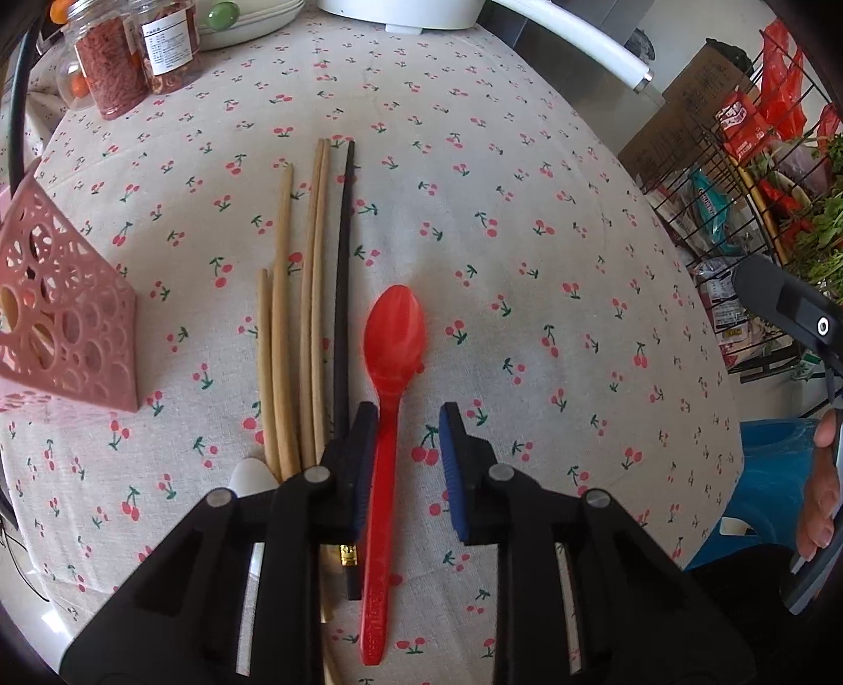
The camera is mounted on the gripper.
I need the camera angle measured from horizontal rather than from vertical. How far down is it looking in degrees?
69
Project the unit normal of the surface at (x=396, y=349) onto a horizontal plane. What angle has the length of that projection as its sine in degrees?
8
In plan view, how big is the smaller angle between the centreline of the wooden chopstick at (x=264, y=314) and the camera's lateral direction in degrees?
80
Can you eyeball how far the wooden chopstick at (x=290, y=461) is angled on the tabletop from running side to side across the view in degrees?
81
